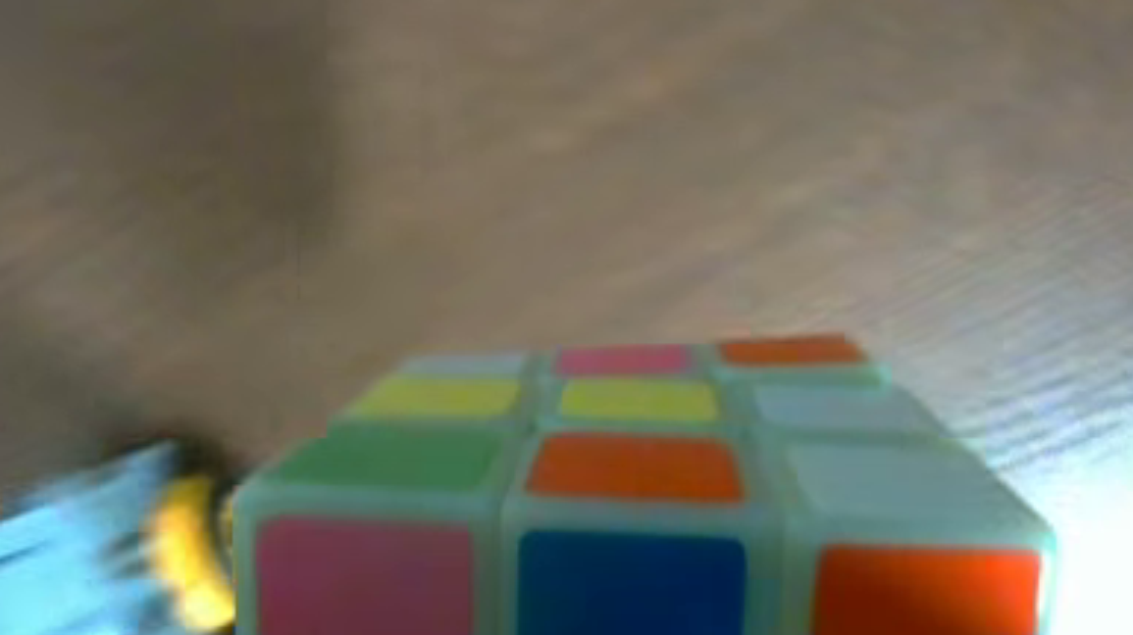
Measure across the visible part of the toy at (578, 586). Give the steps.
Real size ~ 5.6 cm
Endpoints: (239, 586), (1049, 586)
Size in the image = 1049 - 239 = 810 px
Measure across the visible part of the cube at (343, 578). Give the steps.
Real size ~ 1.8 cm
Endpoints: (238, 573), (494, 586)
Size in the image = sqrt((494 - 238)**2 + (586 - 573)**2) = 256 px
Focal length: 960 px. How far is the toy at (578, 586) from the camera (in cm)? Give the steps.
Depth = focal length * real size / size in the image = 960 * 5.6 / 810 = 6.6 cm
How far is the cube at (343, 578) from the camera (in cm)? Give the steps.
Depth = focal length * real size / size in the image = 960 * 1.8 / 256 = 6.8 cm
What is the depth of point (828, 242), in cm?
24.6
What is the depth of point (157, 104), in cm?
24.4
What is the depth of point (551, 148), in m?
0.244
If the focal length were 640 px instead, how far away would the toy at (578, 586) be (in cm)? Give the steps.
Depth = focal length * real size / size in the image = 640 * 5.6 / 810 = 4.4 cm
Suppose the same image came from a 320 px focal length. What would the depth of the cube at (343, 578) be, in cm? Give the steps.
Depth = focal length * real size / size in the image = 320 * 1.8 / 256 = 2.2 cm
